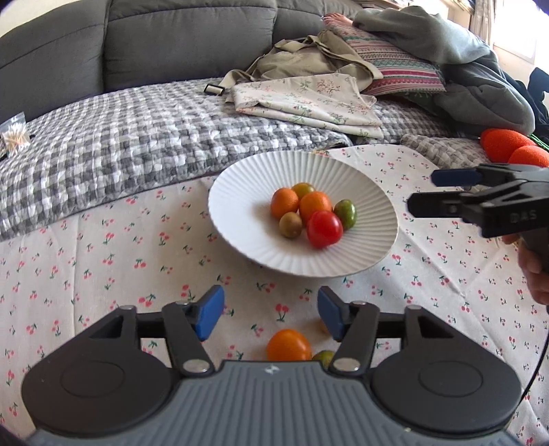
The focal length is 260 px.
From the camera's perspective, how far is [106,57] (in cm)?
54.5

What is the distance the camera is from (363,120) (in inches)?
18.16

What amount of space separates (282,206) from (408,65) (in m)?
0.635

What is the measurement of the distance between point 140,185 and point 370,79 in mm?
608

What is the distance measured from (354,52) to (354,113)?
0.266 meters

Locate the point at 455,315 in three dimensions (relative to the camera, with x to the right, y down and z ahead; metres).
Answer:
(0.205, 0.094, 0.217)

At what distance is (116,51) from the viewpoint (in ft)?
1.773

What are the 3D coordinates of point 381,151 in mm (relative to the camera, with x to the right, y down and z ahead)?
(207, -148, 433)

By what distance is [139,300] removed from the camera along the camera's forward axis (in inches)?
8.55

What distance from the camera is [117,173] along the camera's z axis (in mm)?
306

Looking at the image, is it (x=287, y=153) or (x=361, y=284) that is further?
(x=287, y=153)

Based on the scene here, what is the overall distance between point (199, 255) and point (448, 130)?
2.539ft

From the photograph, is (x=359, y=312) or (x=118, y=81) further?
(x=118, y=81)

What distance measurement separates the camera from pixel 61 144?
298 millimetres

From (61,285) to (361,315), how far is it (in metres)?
0.300

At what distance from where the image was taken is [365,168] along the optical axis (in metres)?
0.407

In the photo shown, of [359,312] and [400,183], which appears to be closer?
[359,312]

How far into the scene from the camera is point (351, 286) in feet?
0.818

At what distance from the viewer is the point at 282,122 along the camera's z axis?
422 millimetres

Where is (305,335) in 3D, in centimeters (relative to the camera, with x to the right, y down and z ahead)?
(3.0, 9.1, 20.8)

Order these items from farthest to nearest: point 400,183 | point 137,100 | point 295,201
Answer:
point 137,100 → point 400,183 → point 295,201

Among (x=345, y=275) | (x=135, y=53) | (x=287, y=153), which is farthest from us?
(x=135, y=53)

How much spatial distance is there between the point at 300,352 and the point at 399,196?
0.983 feet
